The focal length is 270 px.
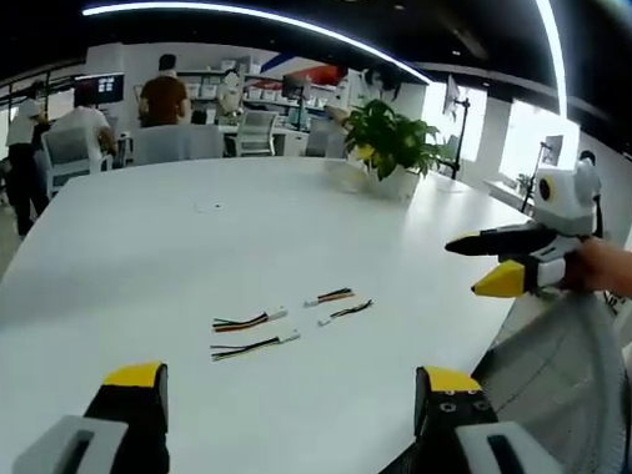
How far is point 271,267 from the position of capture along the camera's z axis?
0.406 meters

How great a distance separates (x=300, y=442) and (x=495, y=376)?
0.260 m

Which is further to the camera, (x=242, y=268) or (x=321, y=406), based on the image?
(x=242, y=268)

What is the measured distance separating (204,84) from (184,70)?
0.579 meters

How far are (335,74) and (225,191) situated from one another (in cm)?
642.4

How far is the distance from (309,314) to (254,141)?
3774 mm

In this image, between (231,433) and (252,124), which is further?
(252,124)

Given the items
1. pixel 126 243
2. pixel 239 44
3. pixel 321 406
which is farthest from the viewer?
pixel 239 44

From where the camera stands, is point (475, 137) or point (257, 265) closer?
point (257, 265)

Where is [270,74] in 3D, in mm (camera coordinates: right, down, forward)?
(-978, -3748, 5155)

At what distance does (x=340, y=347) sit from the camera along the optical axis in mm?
281

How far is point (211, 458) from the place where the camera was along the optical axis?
140 millimetres

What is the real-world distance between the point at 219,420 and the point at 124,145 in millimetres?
3135

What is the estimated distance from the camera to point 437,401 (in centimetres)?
7.7

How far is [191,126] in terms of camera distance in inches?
45.63

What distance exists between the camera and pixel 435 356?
0.922 ft

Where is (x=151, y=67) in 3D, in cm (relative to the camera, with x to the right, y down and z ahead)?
(-324.2, -350.1, 375.1)

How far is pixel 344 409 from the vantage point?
8.17 inches

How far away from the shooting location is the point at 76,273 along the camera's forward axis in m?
0.282

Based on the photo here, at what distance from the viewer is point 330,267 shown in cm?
43.4

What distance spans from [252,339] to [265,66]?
6305 millimetres

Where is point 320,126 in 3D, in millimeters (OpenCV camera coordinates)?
(65, -1290, 2895)

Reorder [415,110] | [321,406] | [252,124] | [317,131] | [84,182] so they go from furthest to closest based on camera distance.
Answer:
[415,110], [252,124], [317,131], [84,182], [321,406]
